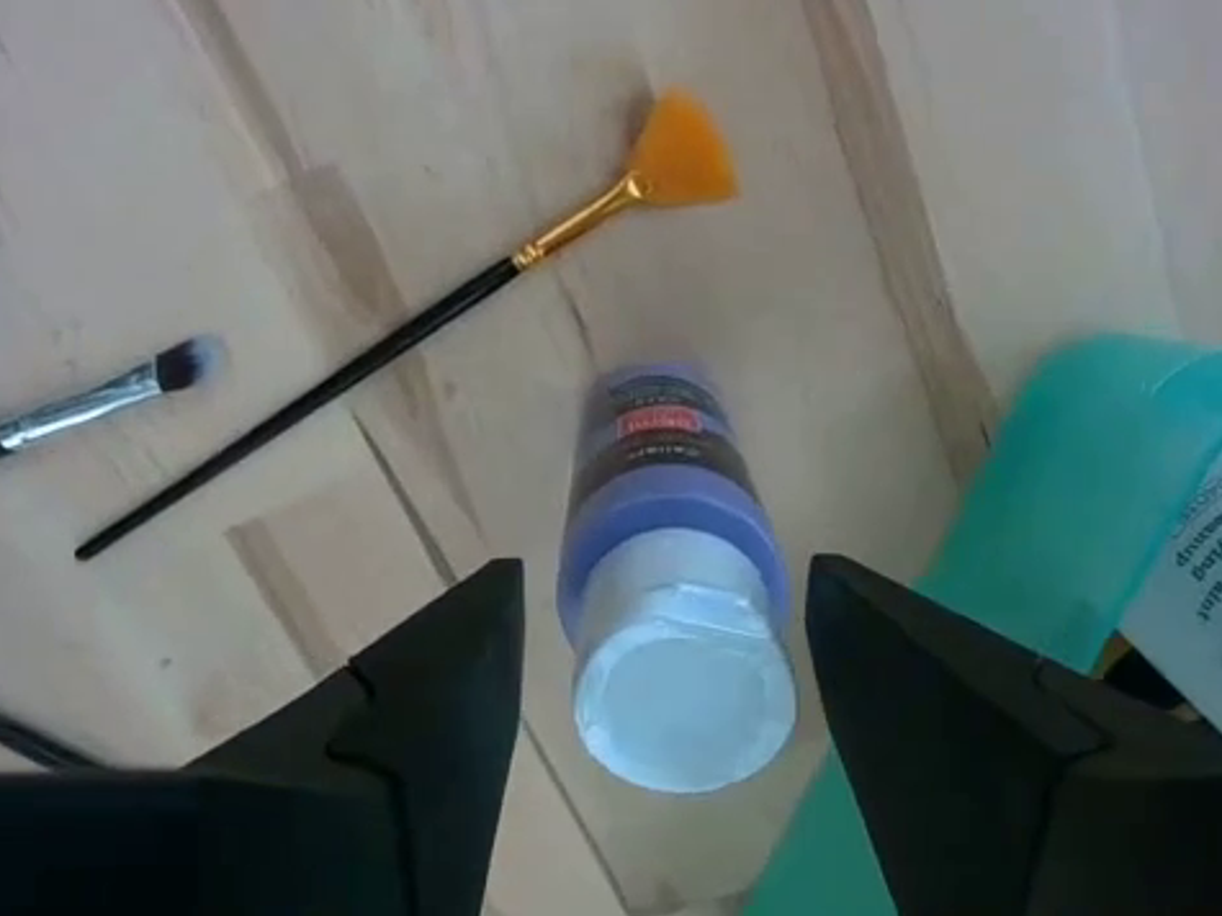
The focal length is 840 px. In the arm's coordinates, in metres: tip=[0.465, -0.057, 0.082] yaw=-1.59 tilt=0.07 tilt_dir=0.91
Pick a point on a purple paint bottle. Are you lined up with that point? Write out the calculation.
Purple paint bottle: at (672, 557)
Going straight down, the gripper lands at: (689, 598)
Error right in the image ≈ -0.003 m
Error up in the image ≈ 0.008 m
Image right, in the arm's axes = (cos(yaw), sin(yaw)) = (cos(-1.59), sin(-1.59)) = (-0.019, -1.000)
Image up, in the arm's axes = (-sin(yaw), cos(yaw)) = (1.000, -0.019)
Move = error right · image right + error up · image up = -0.003 · (-0.019, -1.000) + 0.008 · (1.000, -0.019) = (0.008, 0.003) m
Goal = tip + move = (0.465, -0.057) + (0.008, 0.003) = (0.473, -0.054) m
Length of the move = √(0.008² + 0.003²) = 0.009 m
Lined up (within 0.02 m)? 0.009 < 0.02, so yes
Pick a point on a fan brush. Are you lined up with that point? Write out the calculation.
Fan brush: at (672, 150)
Going straight down, the gripper lands at: (689, 598)
Error right in the image ≈ -0.003 m
Error up in the image ≈ 0.059 m
Image right, in the arm's axes = (cos(yaw), sin(yaw)) = (cos(-1.59), sin(-1.59)) = (-0.019, -1.000)
Image up, in the arm's axes = (-sin(yaw), cos(yaw)) = (1.000, -0.019)
Move = error right · image right + error up · image up = -0.003 · (-0.019, -1.000) + 0.059 · (1.000, -0.019) = (0.059, 0.002) m
Goal = tip + move = (0.465, -0.057) + (0.059, 0.002) = (0.524, -0.055) m
Length of the move = √(0.059² + 0.002²) = 0.059 m
Lined up (within 0.02 m)? 0.059 ≥ 0.02, so no
